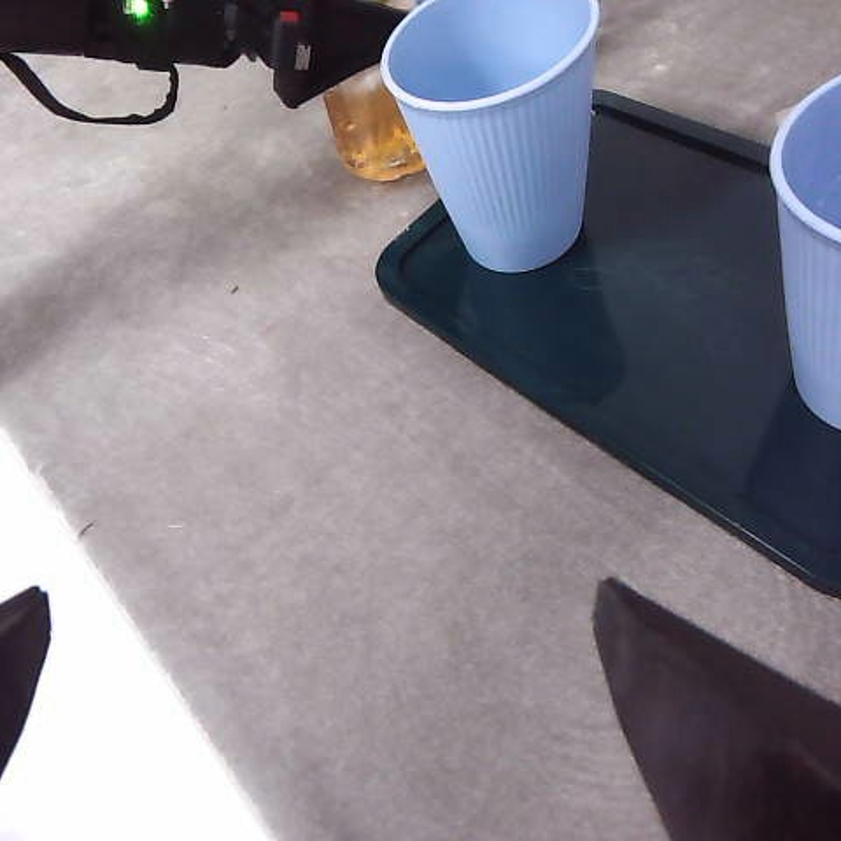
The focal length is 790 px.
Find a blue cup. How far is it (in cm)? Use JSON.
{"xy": [489, 77], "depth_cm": 35.6}
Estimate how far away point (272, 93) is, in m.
0.55
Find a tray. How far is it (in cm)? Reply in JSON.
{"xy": [649, 340], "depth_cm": 33.5}
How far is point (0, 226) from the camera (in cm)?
57.9
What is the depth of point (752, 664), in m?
0.09
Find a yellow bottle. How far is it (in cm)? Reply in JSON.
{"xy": [375, 148], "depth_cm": 42.2}
